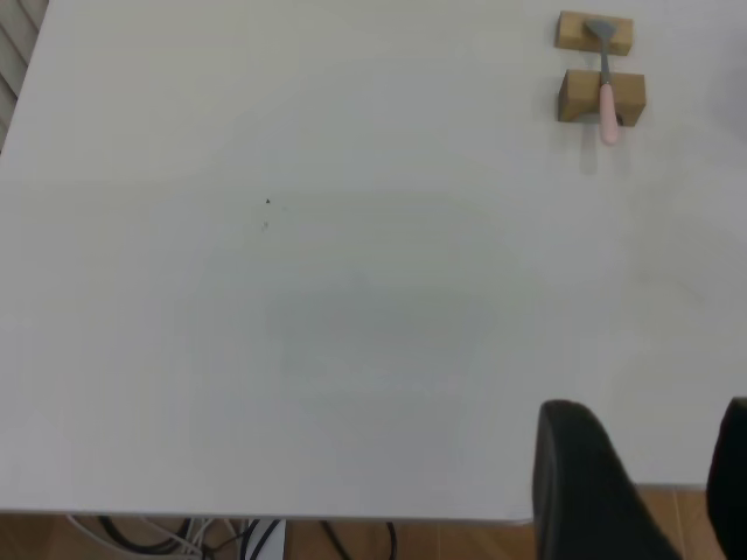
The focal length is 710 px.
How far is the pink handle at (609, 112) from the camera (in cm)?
55.9
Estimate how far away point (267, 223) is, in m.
0.54
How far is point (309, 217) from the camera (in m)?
0.54
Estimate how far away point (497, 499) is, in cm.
45.6
